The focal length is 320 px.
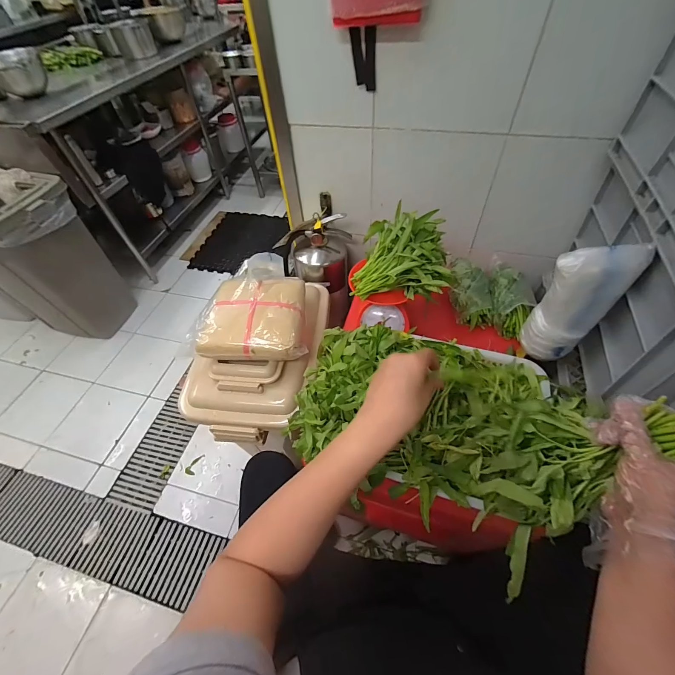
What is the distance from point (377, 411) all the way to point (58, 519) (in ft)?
4.841

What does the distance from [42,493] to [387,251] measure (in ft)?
5.242

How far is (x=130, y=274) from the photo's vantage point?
7.403 ft

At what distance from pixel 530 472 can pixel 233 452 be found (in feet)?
3.676

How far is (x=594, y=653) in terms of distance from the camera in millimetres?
330

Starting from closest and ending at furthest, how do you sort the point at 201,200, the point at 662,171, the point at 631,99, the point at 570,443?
the point at 570,443
the point at 662,171
the point at 631,99
the point at 201,200

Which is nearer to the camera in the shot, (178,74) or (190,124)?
(178,74)

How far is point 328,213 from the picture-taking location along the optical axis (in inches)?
39.13

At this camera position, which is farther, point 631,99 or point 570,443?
point 631,99

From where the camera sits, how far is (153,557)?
1087 mm

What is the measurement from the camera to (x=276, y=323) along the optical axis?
720mm

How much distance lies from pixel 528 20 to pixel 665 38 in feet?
0.706

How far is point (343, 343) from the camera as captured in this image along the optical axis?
56.8 cm

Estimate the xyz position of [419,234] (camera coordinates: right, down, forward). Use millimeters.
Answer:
(189, -235, 724)

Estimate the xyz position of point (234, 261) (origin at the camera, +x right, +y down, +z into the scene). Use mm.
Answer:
(-680, -500, 2084)

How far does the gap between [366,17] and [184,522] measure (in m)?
1.494

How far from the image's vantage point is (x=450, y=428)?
0.557 m

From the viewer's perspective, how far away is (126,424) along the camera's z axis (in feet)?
4.546

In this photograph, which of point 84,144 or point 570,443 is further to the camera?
point 84,144

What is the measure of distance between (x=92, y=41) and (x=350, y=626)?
2.796m

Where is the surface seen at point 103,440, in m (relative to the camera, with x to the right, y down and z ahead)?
(-0.996, 0.438, 1.348)

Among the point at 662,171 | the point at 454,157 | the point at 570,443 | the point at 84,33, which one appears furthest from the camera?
the point at 84,33

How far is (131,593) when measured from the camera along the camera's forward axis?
103.5 cm
